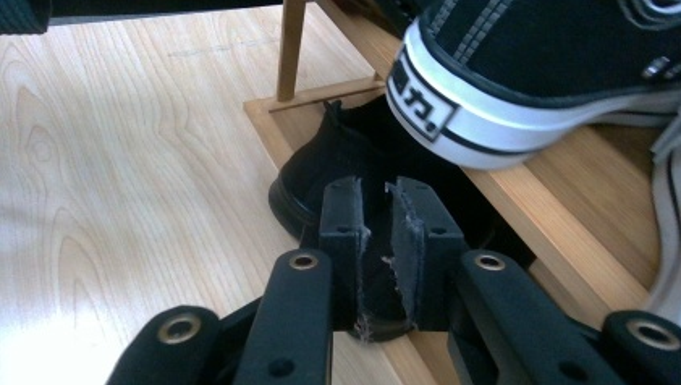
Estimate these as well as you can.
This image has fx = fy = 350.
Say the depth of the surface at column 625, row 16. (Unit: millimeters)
The surface at column 625, row 16 sits about 97 millimeters away.

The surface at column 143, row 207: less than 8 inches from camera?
No

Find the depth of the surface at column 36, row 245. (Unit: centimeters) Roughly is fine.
It's about 26 centimeters away.

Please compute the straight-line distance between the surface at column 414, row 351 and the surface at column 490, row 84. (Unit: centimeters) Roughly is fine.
Straight line: 23 centimeters.

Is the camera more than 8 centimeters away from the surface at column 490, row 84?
Yes

